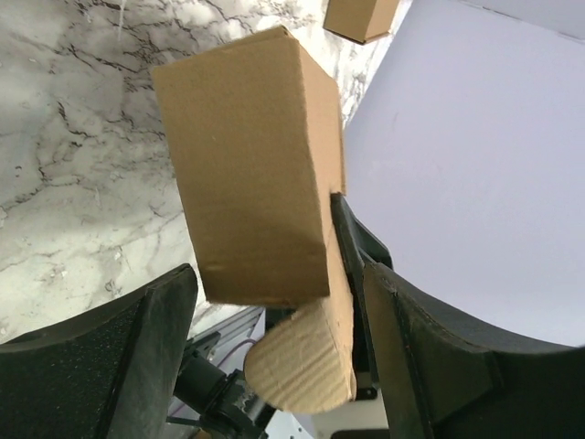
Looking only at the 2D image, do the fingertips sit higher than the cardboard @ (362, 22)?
no

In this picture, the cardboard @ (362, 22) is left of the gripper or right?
right

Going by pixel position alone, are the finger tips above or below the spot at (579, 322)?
above

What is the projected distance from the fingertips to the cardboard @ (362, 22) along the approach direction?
32.2 centimeters

